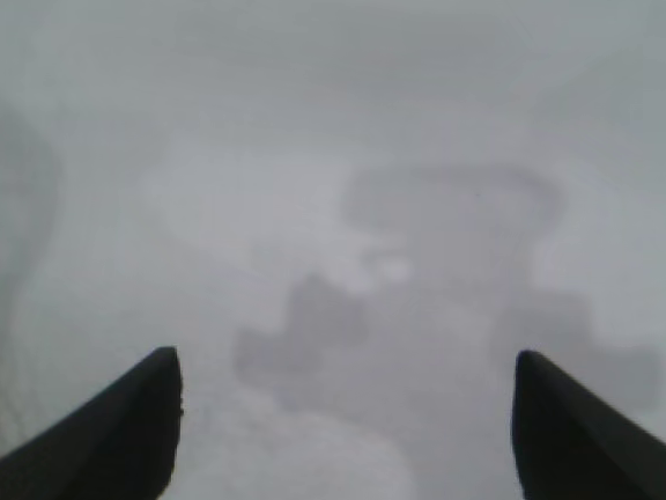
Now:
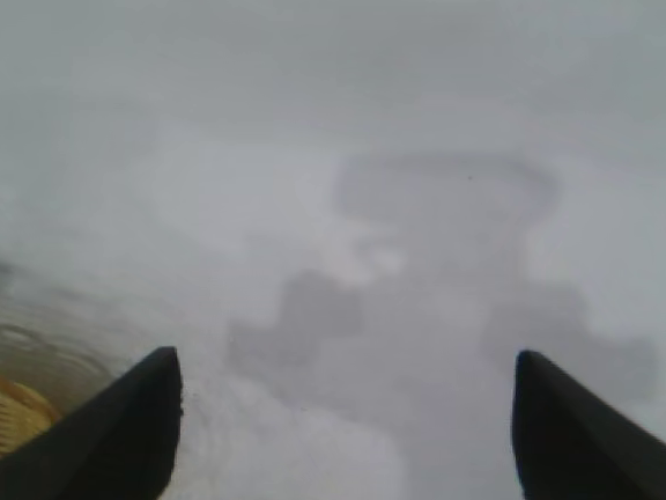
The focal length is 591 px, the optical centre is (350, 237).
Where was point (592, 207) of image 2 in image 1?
[595, 215]
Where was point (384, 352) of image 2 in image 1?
[389, 360]
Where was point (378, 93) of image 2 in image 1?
[382, 102]
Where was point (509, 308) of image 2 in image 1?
[514, 316]
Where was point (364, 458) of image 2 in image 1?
[371, 467]
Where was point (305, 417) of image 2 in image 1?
[311, 426]
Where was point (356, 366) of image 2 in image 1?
[362, 374]
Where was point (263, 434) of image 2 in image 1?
[268, 444]
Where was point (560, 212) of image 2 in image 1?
[563, 220]
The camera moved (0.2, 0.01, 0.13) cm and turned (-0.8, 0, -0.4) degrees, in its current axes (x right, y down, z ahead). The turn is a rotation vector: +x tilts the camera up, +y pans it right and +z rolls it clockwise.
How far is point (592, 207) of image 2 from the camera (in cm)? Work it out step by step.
Match in image 1: (595, 215)
Lens distortion: small
Corrected for the turn = (595, 215) rotated by (0.8, 0, 0.4) degrees = (595, 208)
Disparity in x = 595 - 592 = 3 px, too small to triangulate
Depth ≈ 24.4 cm
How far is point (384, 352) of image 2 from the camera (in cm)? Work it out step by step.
Match in image 1: (389, 360)
Lens distortion: small
Corrected for the turn = (389, 360) rotated by (0.8, 0, 0.4) degrees = (388, 352)
Disparity in x = 388 - 384 = 4 px, too small to triangulate
Depth ≈ 25.4 cm
